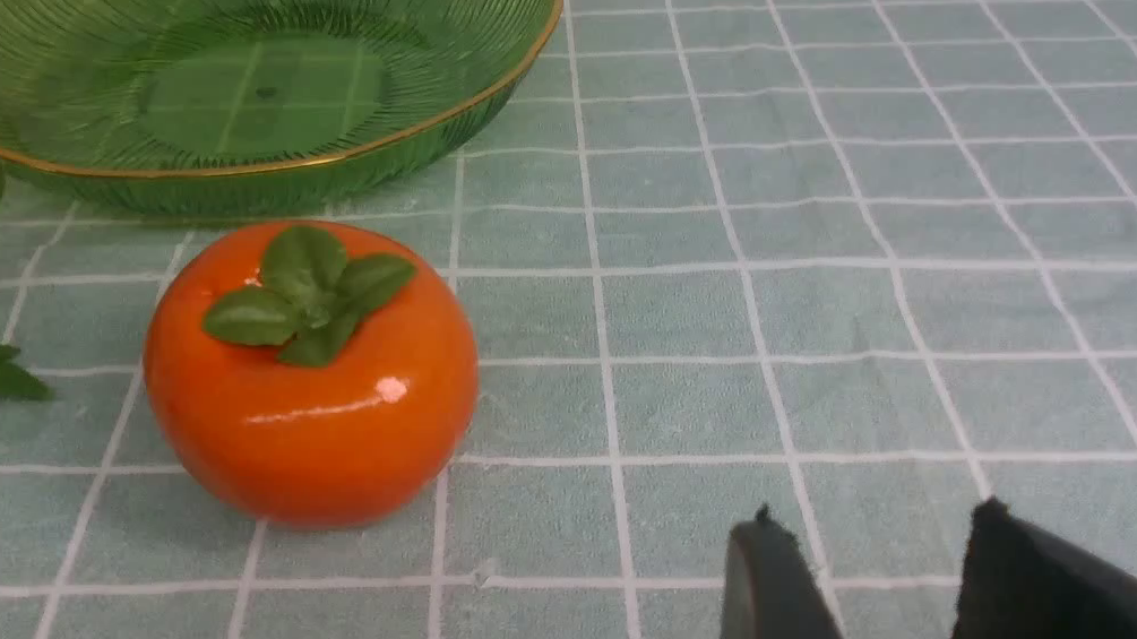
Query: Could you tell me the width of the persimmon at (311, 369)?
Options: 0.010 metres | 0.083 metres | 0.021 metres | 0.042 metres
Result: 0.083 metres
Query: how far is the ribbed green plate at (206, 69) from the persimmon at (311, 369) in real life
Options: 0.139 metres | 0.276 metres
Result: 0.276 metres
